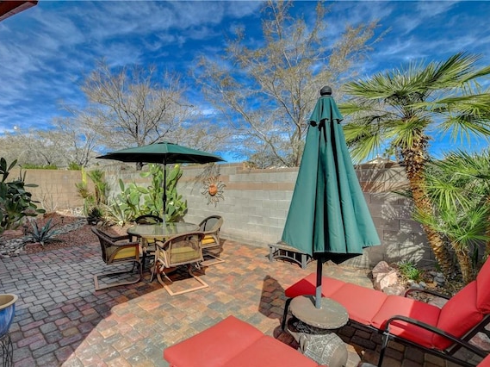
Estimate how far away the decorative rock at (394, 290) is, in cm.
354.3
